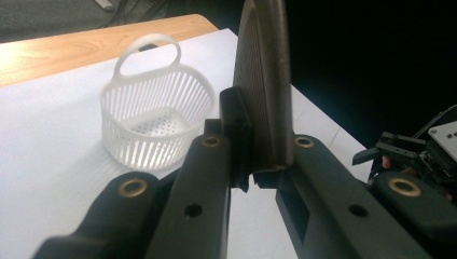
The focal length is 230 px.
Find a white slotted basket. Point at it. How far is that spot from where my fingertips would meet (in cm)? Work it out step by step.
Where the fingertips would meet: at (238, 119), depth ≈ 10.8 cm
White slotted basket: at (157, 101), depth ≈ 34.7 cm
Forward = object depth − fingertip depth = 34.7 − 10.8 = 23.9 cm
Right of the fingertips ≈ -10.9 cm
Down from the fingertips ≈ -3.6 cm
Total distance = √(forward² + right² + down²) = √(23.9² + (-10.9)² + (-3.6)²) = 26.5 cm
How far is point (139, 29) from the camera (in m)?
0.504
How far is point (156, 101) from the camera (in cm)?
34.5
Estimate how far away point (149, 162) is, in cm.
27.9
